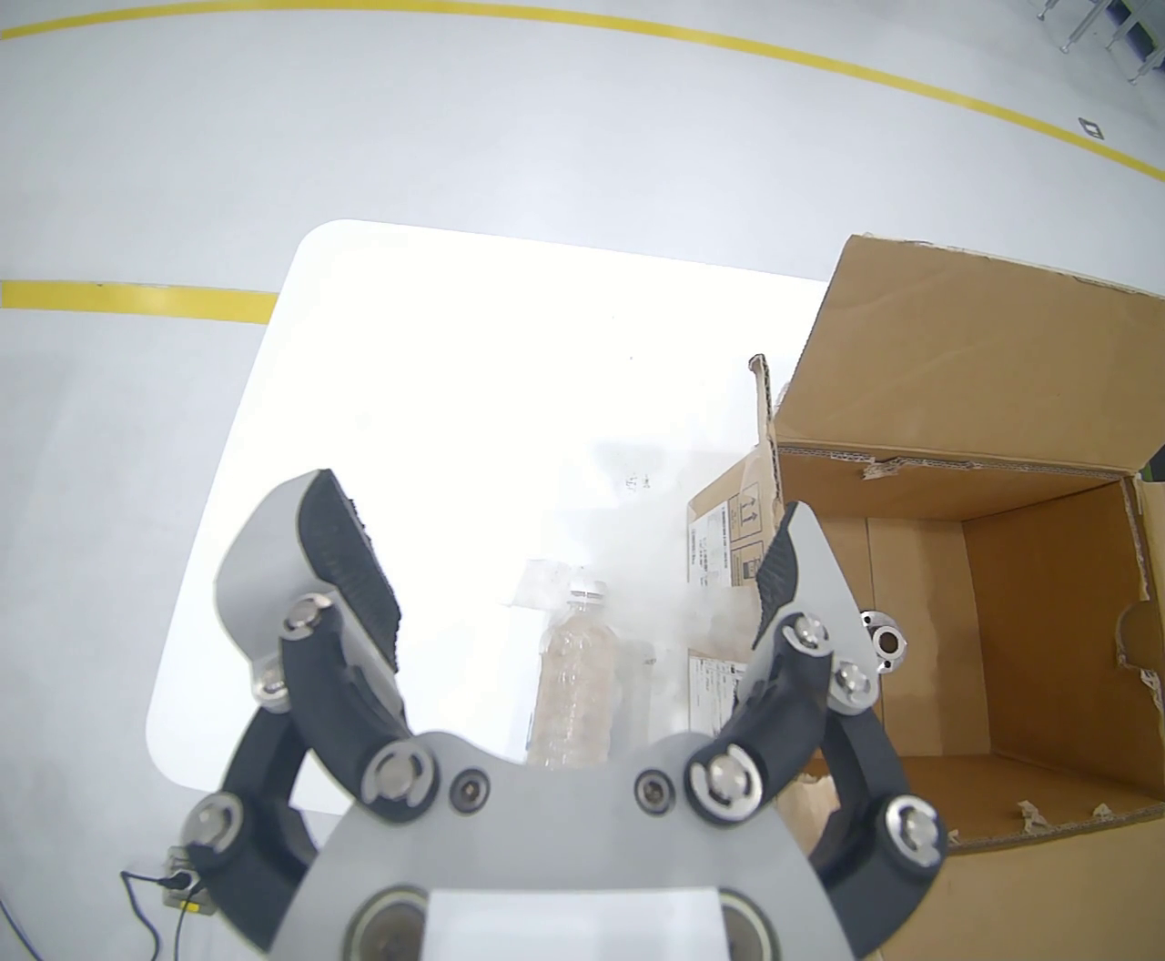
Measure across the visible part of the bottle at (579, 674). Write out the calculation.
Physical size ≈ 6.4 cm
Endpoints: (540, 669), (615, 680)
Apparent size = sqrt((615 - 540)^2 + (680 - 669)^2) = 76 px
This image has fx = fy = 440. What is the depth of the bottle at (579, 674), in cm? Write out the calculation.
Distance from the camera = focal length * physical size / apparent size = 440 * 6.4 / 76 = 37.1 cm
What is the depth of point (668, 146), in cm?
137.2
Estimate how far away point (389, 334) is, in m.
0.461
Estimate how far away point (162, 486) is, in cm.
101.7
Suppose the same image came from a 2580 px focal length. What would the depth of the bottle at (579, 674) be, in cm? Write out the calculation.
Distance from the camera = focal length * physical size / apparent size = 2580 * 6.4 / 76 = 217.3 cm
